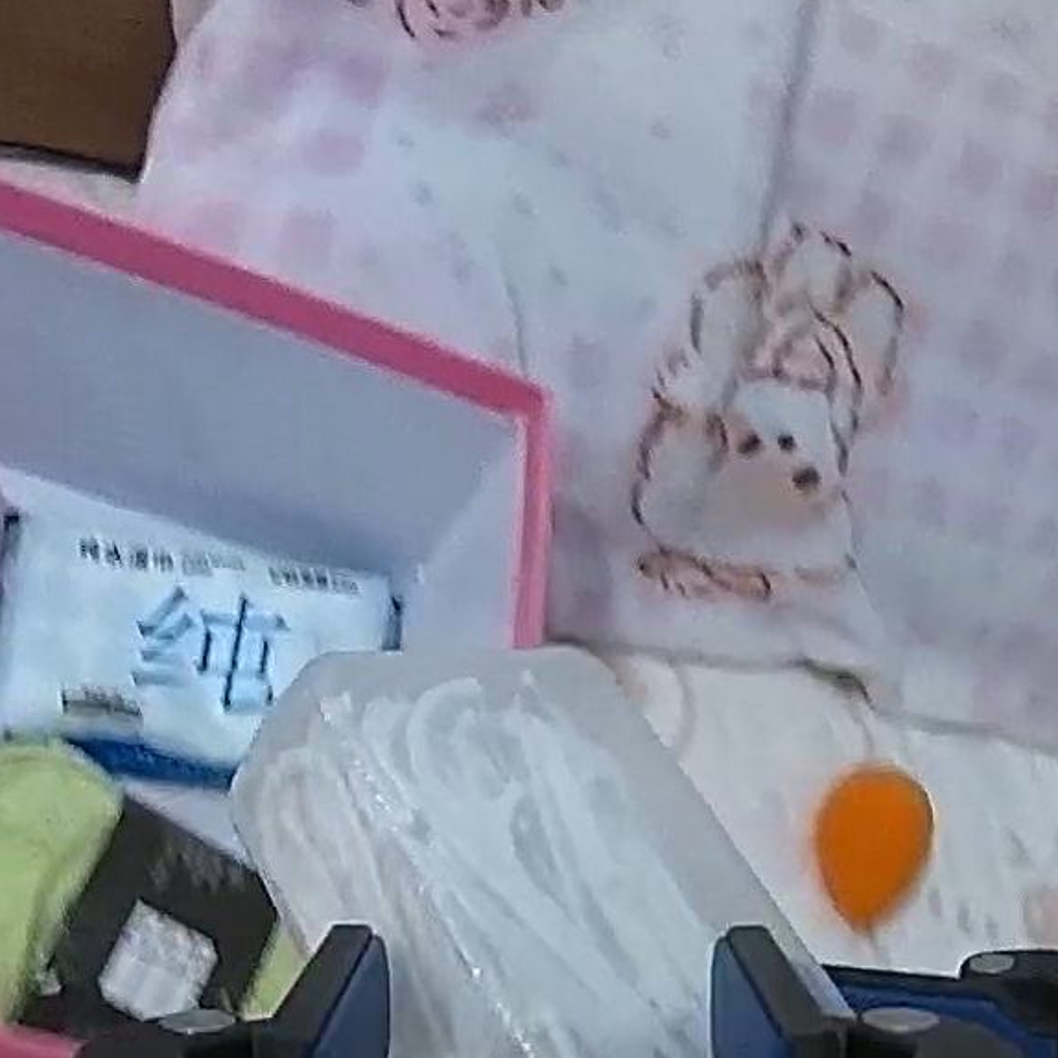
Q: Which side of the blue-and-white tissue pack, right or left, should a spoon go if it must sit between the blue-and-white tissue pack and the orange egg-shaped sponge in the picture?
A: right
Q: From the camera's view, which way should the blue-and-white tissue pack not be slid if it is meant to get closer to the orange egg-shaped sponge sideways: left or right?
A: left
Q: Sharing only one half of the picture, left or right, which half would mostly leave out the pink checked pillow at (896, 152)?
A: left
